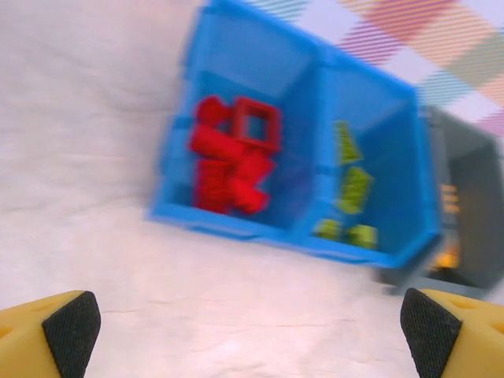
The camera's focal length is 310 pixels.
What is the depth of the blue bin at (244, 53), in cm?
34.1
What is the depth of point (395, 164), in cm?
41.2
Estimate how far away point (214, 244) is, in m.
0.353
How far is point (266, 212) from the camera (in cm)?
38.0
